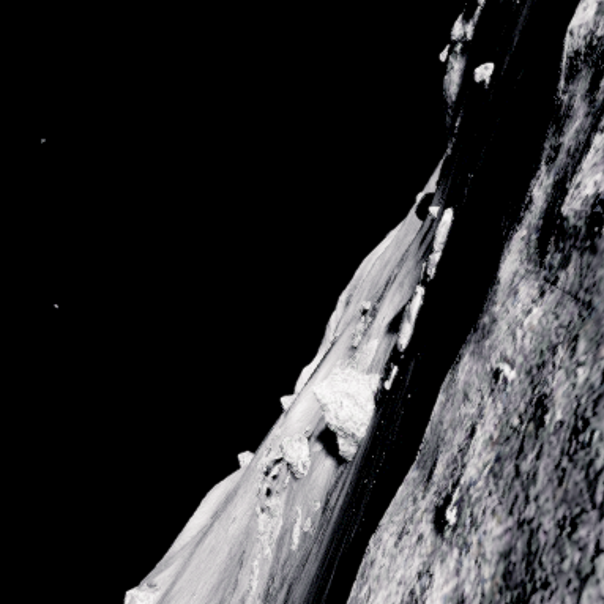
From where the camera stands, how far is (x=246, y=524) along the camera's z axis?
45.2 meters

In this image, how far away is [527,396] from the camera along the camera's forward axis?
6.62ft

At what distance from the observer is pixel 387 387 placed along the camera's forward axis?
50.7 feet

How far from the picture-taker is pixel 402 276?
29677mm

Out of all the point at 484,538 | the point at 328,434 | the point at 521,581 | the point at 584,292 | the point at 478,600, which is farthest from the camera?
the point at 328,434

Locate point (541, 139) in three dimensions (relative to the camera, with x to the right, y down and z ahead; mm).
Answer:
(1626, -1071, 3458)

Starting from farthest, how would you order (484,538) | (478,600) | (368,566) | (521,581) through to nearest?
(368,566)
(484,538)
(478,600)
(521,581)

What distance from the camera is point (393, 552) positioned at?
2.54 m

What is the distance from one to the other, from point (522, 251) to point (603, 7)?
149 centimetres

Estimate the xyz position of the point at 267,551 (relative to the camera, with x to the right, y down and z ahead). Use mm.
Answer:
(-1912, 14404, 27777)

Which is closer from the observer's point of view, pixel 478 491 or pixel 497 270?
pixel 478 491

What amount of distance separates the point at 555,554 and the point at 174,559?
82384 millimetres

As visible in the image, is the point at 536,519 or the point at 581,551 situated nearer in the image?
the point at 581,551

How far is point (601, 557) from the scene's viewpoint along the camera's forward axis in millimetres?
1201

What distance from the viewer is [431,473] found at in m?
2.63

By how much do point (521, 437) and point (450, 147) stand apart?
115ft

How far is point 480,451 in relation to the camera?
218 cm

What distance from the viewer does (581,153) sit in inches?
97.8

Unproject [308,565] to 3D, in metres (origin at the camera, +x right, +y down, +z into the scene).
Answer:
(0.32, 10.93, 19.83)

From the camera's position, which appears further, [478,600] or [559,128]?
[559,128]

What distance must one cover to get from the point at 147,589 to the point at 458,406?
74.9 meters

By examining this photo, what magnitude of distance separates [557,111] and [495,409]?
205 centimetres

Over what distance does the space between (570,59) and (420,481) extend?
8.91 feet
